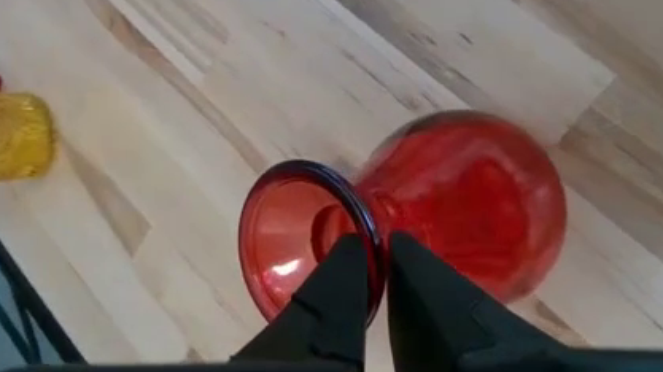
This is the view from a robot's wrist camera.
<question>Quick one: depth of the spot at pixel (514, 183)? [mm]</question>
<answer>about 147 mm</answer>
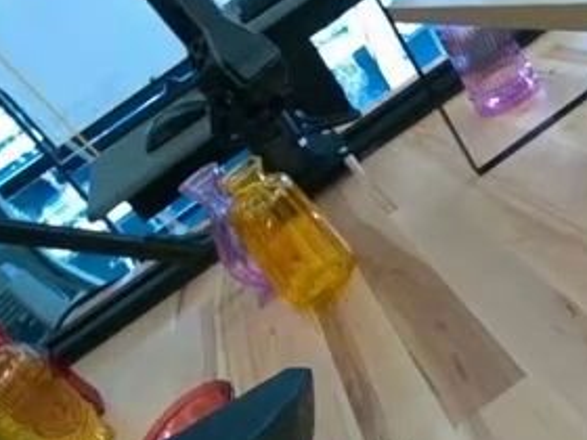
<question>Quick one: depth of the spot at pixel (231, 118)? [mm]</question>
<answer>about 695 mm</answer>
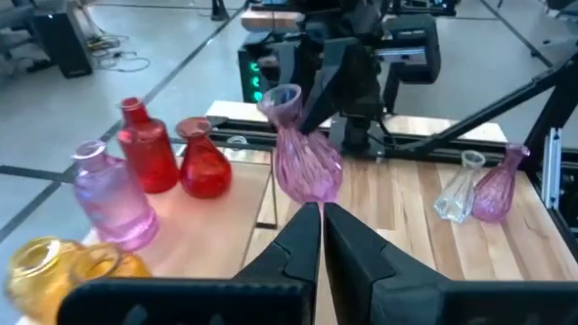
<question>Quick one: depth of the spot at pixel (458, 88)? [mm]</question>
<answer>about 2709 mm</answer>
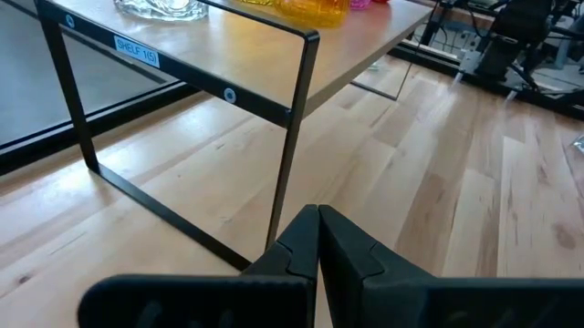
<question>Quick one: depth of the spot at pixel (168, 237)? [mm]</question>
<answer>about 238 mm</answer>
